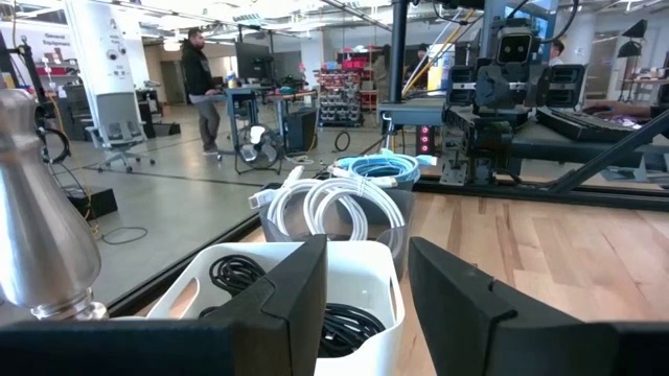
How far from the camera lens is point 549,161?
64.6 centimetres

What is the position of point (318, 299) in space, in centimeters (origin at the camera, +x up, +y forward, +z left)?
(-2.8, 8.9, 0.5)

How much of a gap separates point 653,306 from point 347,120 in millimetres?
4117

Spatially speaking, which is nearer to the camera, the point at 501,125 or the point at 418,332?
the point at 418,332

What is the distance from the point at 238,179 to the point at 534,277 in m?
2.928

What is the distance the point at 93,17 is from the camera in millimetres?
3637

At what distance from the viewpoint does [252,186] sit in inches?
113.34

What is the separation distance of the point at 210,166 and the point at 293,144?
871mm

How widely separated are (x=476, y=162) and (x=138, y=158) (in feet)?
13.249

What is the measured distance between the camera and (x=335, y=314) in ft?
0.916

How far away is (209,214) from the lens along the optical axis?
2.484 meters

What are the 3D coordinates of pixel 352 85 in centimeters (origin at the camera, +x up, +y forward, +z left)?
(129.9, 414.7, -18.5)

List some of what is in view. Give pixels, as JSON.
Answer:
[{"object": "person", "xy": [200, 77]}]

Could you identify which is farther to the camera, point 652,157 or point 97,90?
point 97,90

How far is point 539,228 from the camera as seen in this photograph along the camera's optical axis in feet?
1.367

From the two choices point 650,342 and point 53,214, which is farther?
point 53,214

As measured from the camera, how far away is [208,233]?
223.7 cm

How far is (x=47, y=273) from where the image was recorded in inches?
8.74
